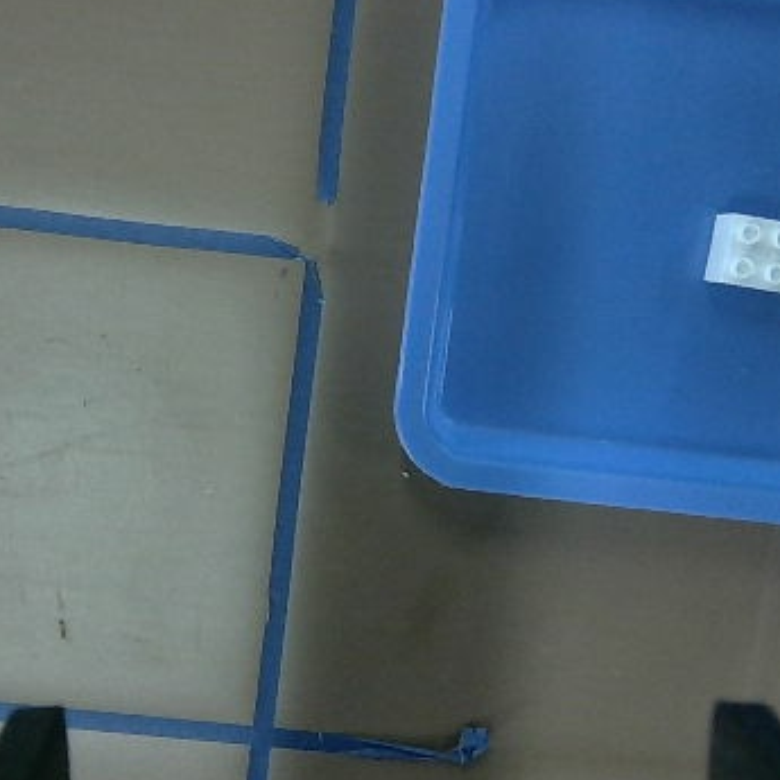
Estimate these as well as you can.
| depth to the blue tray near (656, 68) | 492 millimetres |
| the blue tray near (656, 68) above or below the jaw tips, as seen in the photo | above |
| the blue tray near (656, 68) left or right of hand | right |
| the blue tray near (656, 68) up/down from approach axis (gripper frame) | up by 148 millimetres |
